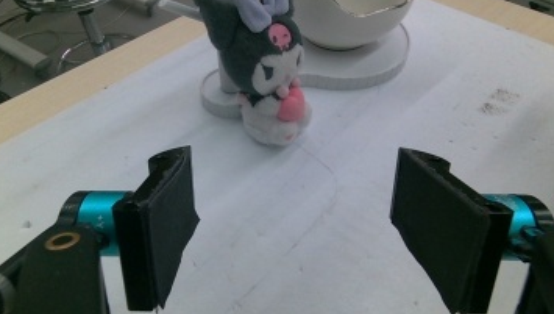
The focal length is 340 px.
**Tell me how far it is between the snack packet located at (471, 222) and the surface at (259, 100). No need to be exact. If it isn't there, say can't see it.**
can't see it

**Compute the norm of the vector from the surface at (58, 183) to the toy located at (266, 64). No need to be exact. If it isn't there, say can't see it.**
around 18 cm

